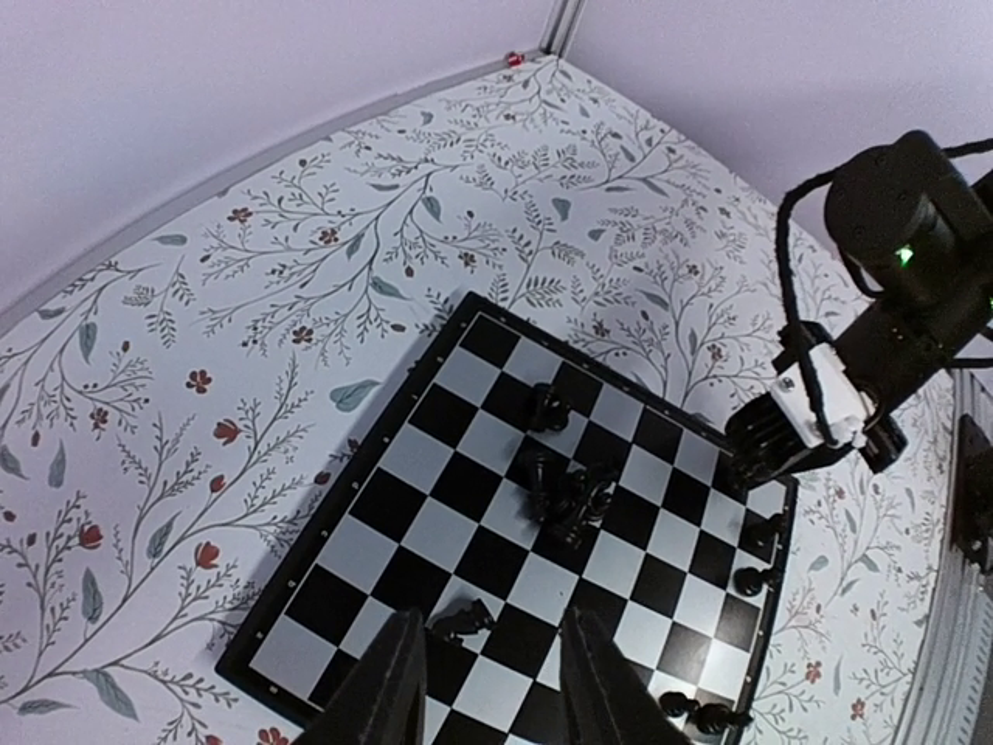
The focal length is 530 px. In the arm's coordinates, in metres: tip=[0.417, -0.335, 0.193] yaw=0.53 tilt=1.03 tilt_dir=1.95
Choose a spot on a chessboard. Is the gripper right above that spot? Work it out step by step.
Chessboard: at (425, 526)
Spot straight below the gripper: (407, 652)
Error right in the picture ≈ 0.005 m
Error up in the picture ≈ 0.066 m
Picture right, in the arm's axes = (cos(yaw), sin(yaw)) = (cos(0.53), sin(0.53)) = (0.863, 0.506)
Picture up, in the arm's axes = (-sin(yaw), cos(yaw)) = (-0.506, 0.863)
Move = error right × picture right + error up × picture up = 0.005 × (0.863, 0.506) + 0.066 × (-0.506, 0.863) = (-0.029, 0.059) m
New position = tip + move = (0.417, -0.335) + (-0.029, 0.059) = (0.388, -0.276) m
Distance to move = √((-0.029)² + 0.059²) = 0.066 m
Lined up (within 0.02 m)? 0.066 ≥ 0.02, so no
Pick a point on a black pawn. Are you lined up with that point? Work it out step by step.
Black pawn: at (750, 581)
Spot straight below the gripper: (407, 652)
Error right in the picture ≈ 0.205 m
Error up in the picture ≈ 0.033 m
Picture right, in the arm's axes = (cos(yaw), sin(yaw)) = (cos(0.53), sin(0.53)) = (0.863, 0.506)
Picture up, in the arm's axes = (-sin(yaw), cos(yaw)) = (-0.506, 0.863)
Move = error right × picture right + error up × picture up = 0.205 × (0.863, 0.506) + 0.033 × (-0.506, 0.863) = (0.160, 0.132) m
New position = tip + move = (0.417, -0.335) + (0.160, 0.132) = (0.577, -0.203) m
Distance to move = √(0.160² + 0.132²) = 0.207 m
Lined up (within 0.02 m)? 0.207 ≥ 0.02, so no
